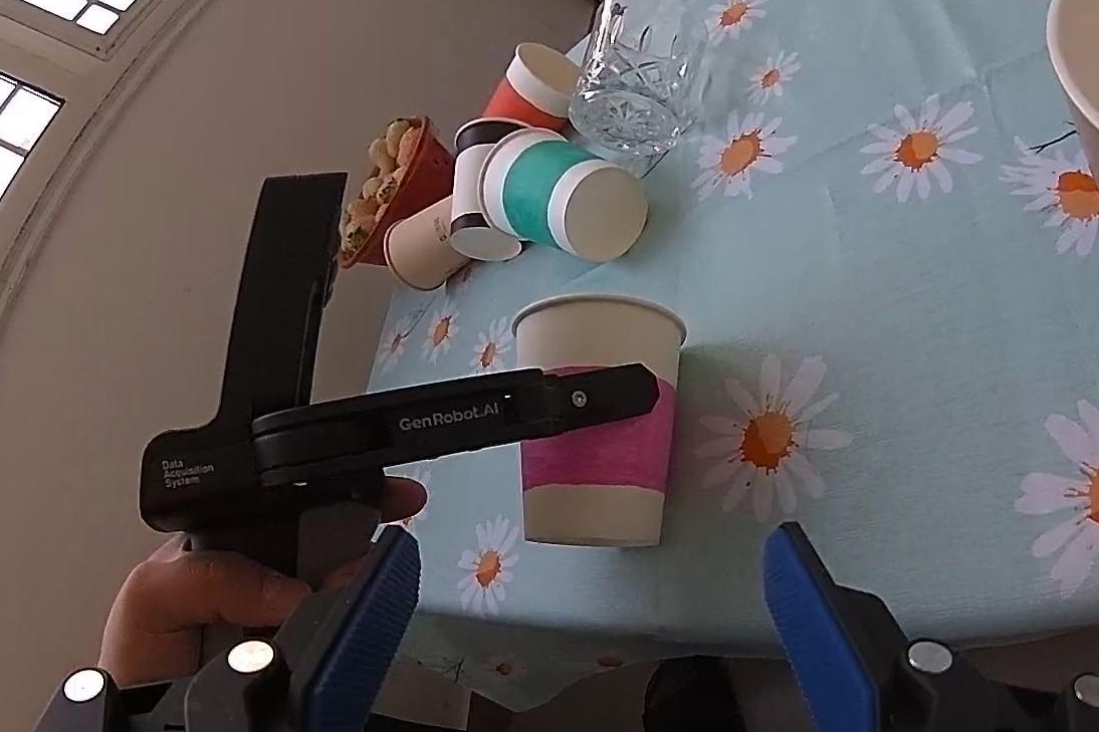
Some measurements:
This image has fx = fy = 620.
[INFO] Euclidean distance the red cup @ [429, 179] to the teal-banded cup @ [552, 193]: 30 cm.
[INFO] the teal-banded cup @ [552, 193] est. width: 6 cm.
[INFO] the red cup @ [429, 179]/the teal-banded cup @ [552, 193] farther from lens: The red cup.
